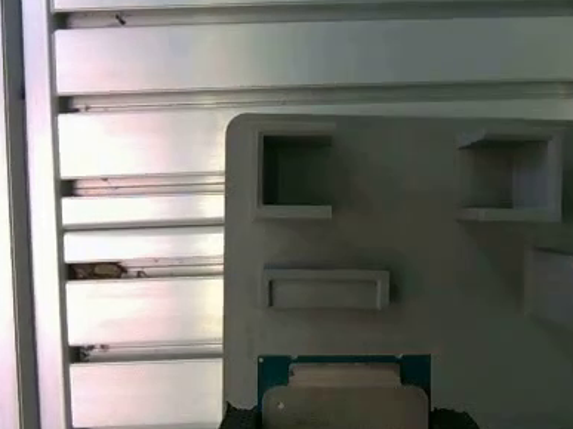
sensor-to-pixel (x=261, y=333) distance (inches) ... 10.7
point-to-point distance pixel (x=410, y=315)–pixel (x=261, y=333) (inches) ... 2.8
pixel (x=410, y=315) distance from viewpoint (inches) ... 10.8
